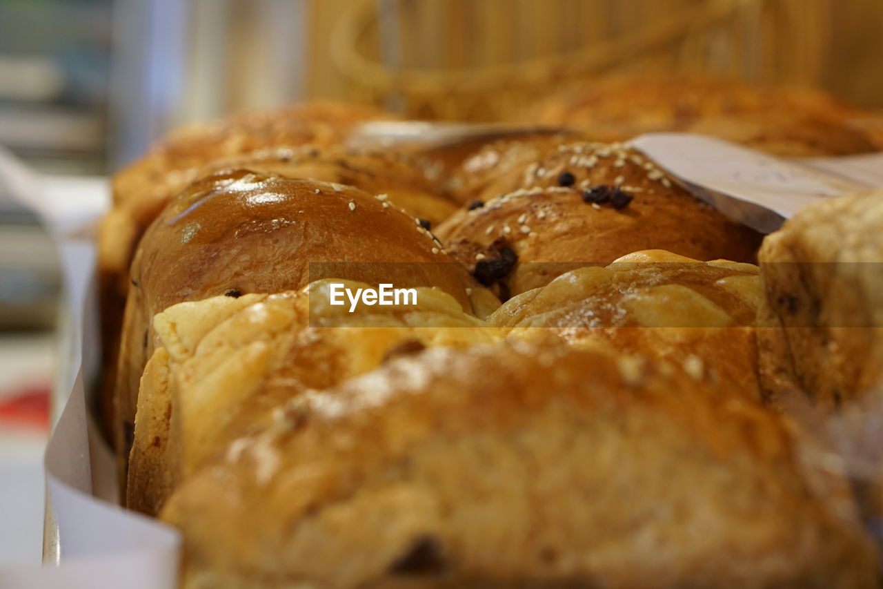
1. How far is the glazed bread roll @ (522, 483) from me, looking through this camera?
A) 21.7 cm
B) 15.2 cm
A)
